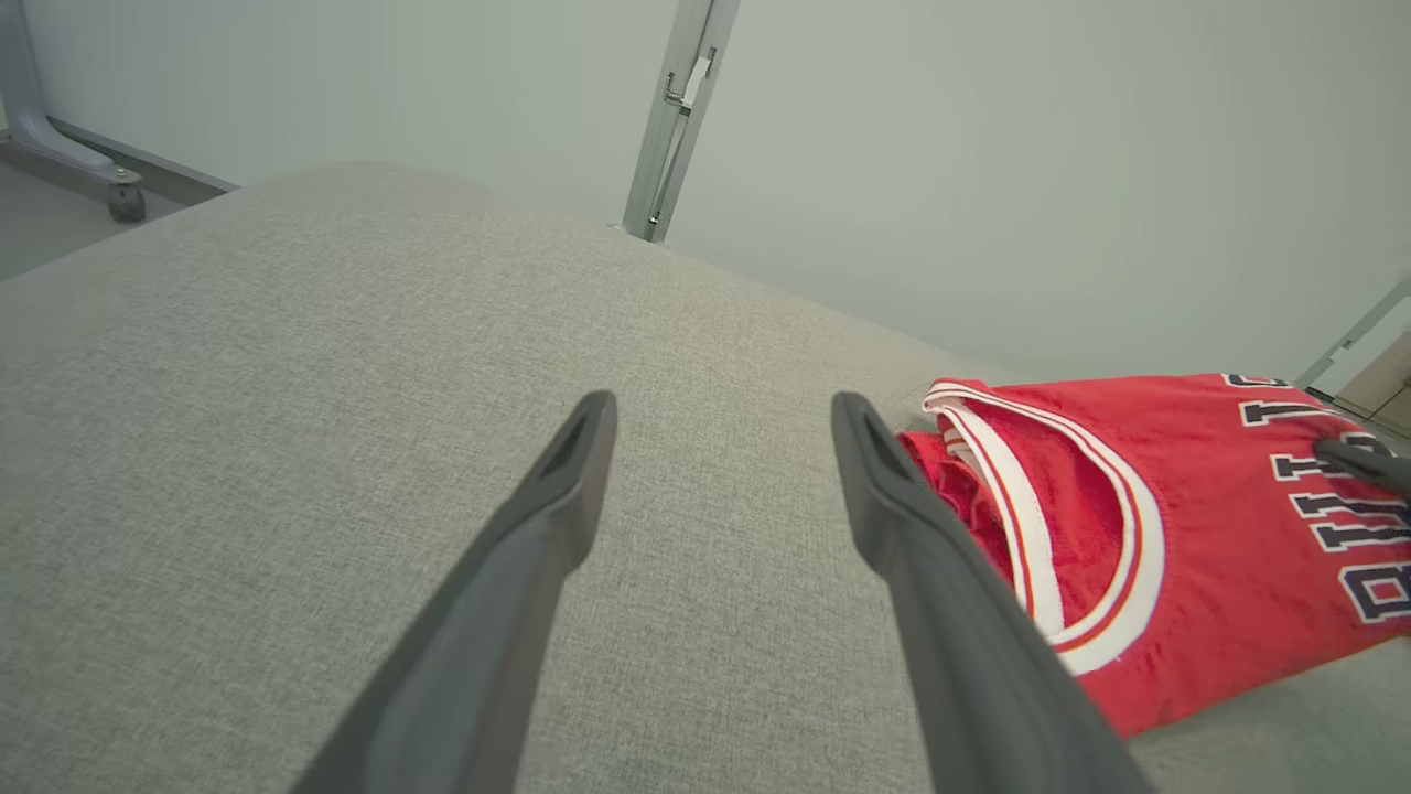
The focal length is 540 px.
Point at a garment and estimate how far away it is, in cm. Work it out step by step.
Position in the image: (1203, 558)
Edge pixels: (1119, 379), (1237, 693)
Apparent size = √((1237 − 1119)² + (693 − 379)²) = 335 px
True size ≈ 14.6 cm
Depth = focal length × true size / apparent size = 540 × 14.6 / 335 = 23.5 cm
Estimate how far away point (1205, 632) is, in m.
0.208
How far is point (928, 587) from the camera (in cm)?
6.5
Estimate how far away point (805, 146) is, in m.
0.651
